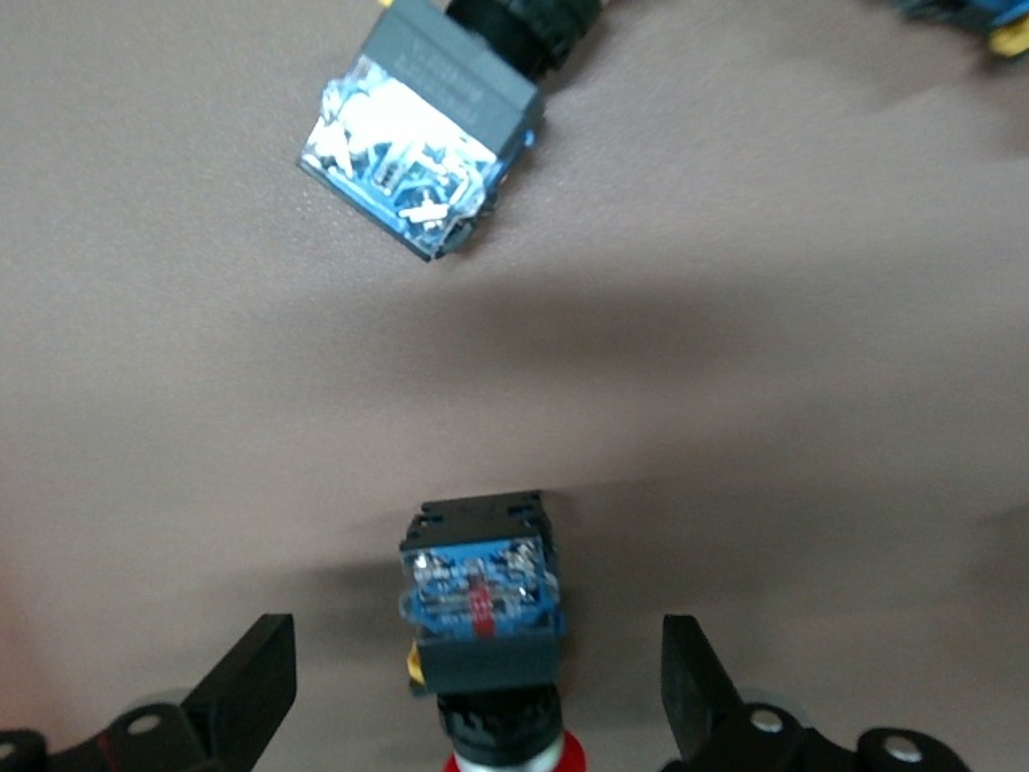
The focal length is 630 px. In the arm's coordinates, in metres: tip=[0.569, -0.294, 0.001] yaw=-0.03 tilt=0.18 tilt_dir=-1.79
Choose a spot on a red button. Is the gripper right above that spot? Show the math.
Red button: at (483, 620)
Spot straight below the gripper: (480, 628)
Offset right in the image ≈ 0.003 m
Offset up in the image ≈ 0.012 m
Image right, in the arm's axes = (cos(yaw), sin(yaw)) = (cos(-0.03), sin(-0.03)) = (1.000, -0.030)
Image up, in the arm's axes = (-sin(yaw), cos(yaw)) = (0.030, 1.000)
Move = offset right × image right + offset up × image up = 0.003 × (1.000, -0.030) + 0.012 × (0.030, 1.000) = (0.003, 0.012) m
New position = tip + move = (0.569, -0.294) + (0.003, 0.012) = (0.572, -0.282) m
Distance to move = √(0.003² + 0.012²) = 0.012 m
Lined up (within 0.02 m)? 0.012 < 0.02, so yes
